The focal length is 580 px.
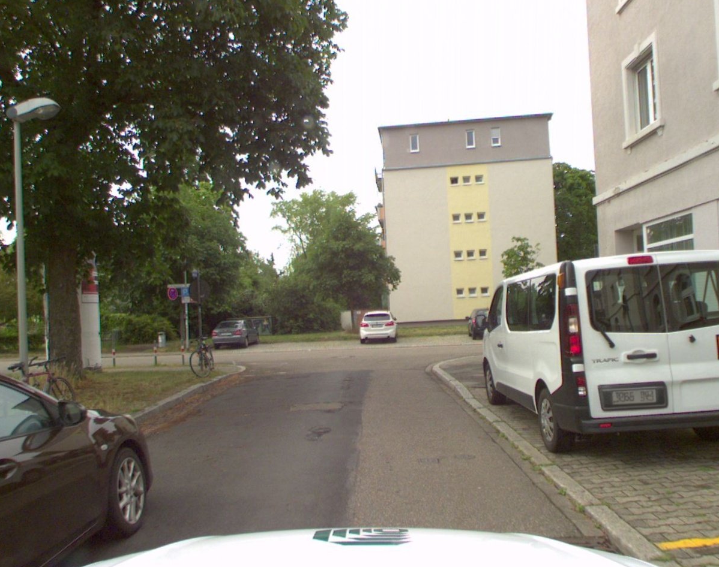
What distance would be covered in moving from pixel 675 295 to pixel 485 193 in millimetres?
39182

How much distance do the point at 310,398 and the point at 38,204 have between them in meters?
5.73

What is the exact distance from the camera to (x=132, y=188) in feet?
37.7

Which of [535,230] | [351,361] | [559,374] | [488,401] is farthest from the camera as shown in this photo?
[535,230]

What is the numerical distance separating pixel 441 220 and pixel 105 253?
3372cm

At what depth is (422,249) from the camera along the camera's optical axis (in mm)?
44001

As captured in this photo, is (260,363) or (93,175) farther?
(260,363)

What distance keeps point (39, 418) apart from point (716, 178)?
10.5m

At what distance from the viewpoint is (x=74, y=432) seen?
362 centimetres

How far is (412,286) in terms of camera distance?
44.0 m

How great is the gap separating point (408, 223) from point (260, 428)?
3705 cm

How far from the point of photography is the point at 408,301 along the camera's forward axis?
4392 centimetres

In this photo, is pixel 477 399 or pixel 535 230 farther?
pixel 535 230

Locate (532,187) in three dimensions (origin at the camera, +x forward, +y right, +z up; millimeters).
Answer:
(43392, 12656, 6875)

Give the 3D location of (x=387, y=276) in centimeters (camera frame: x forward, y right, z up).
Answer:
(3398, 158, 35)

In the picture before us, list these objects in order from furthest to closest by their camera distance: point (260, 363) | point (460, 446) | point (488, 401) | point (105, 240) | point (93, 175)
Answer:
1. point (260, 363)
2. point (105, 240)
3. point (93, 175)
4. point (488, 401)
5. point (460, 446)

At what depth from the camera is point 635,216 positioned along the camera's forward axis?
1286 cm

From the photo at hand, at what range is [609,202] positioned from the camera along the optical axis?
14.2 meters

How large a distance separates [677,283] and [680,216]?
5.37 m

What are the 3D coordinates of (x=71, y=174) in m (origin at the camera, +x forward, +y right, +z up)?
(11.39, -5.63, 2.08)

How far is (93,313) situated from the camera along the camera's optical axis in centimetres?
1620

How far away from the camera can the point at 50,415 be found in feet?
11.8

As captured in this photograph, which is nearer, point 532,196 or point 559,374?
point 559,374
